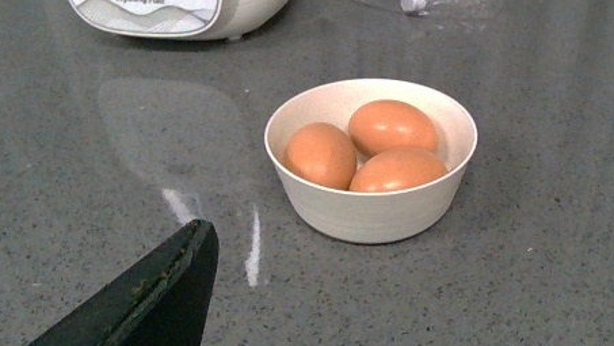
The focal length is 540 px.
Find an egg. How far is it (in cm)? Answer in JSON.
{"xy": [397, 168], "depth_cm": 27.8}
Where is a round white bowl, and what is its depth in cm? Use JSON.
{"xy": [349, 216], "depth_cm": 27.0}
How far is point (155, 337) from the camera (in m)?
0.079
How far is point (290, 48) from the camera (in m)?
0.519
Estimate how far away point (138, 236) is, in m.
0.296
